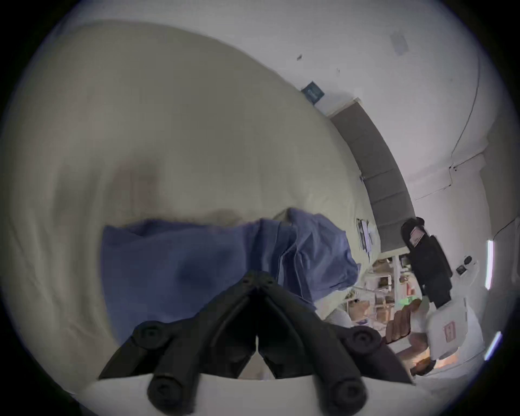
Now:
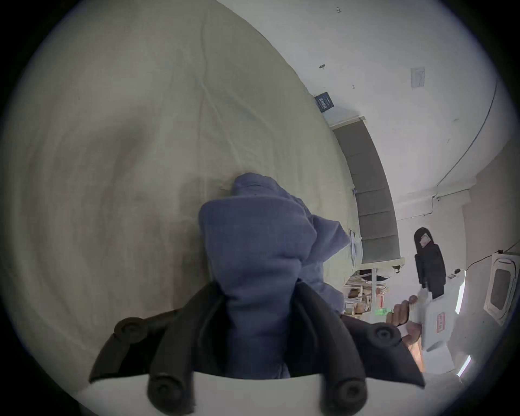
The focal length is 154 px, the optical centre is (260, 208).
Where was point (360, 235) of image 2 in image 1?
[375, 223]
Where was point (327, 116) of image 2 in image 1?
[321, 106]
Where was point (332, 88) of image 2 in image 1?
[318, 76]
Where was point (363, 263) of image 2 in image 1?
[382, 252]
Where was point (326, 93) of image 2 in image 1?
[312, 83]
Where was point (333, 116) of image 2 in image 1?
[327, 105]
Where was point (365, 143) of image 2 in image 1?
[364, 125]
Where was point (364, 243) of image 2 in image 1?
[381, 230]
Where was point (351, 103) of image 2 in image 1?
[341, 87]
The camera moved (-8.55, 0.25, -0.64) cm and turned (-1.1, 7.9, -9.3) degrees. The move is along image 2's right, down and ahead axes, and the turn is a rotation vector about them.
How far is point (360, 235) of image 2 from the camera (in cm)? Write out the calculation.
Same point in image 1: (375, 223)
Lens distortion: too large to triangulate
Estimated depth ~ 88.2 cm
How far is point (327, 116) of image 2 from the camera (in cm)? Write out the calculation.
Same point in image 1: (321, 106)
Lens distortion: too large to triangulate
Estimated depth ~ 108.9 cm
